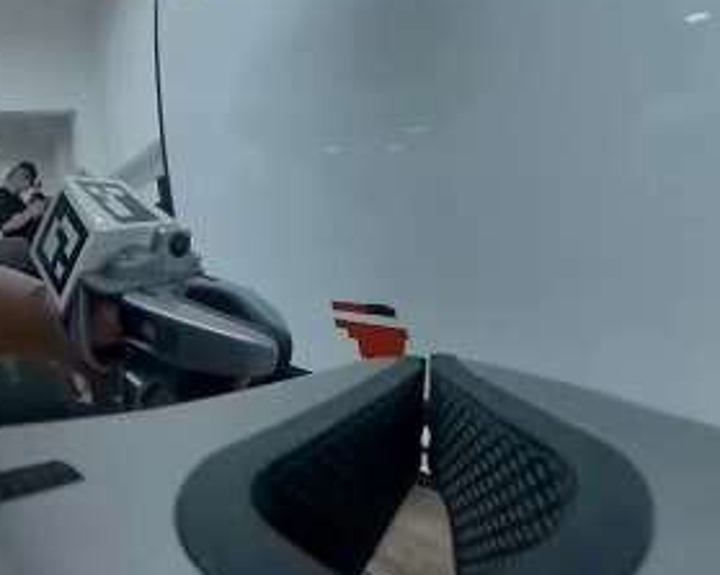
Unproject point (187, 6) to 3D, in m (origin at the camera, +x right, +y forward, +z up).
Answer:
(-0.333, 0.558, 0.469)

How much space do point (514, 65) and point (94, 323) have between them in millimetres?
314

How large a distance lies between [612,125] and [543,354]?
17.9cm

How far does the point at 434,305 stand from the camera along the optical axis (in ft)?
1.14

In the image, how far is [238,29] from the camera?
0.45 meters

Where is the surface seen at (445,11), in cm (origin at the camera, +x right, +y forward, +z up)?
(5.9, 24.0, 20.8)

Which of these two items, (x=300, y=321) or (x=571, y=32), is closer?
(x=571, y=32)

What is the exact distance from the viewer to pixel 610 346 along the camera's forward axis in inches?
9.58

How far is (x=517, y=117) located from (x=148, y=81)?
241.2cm

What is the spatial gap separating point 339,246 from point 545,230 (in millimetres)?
227

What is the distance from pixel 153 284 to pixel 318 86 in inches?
9.99

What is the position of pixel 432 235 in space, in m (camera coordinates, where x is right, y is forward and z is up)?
(0.060, 0.323, 0.042)

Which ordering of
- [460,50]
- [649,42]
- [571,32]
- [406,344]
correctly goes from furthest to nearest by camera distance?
[406,344] > [460,50] > [571,32] > [649,42]

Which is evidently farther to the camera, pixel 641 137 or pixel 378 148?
pixel 378 148

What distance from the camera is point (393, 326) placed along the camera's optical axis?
0.40 m

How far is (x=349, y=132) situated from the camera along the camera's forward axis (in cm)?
35.5

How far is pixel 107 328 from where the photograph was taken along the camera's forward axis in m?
0.22

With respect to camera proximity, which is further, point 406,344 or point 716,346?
point 406,344

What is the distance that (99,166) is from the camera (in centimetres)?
322.2

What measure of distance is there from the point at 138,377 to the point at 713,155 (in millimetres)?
359

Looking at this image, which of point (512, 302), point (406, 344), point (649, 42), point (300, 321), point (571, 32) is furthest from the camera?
point (300, 321)

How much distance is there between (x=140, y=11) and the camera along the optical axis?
1930 millimetres

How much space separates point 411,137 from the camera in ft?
1.00
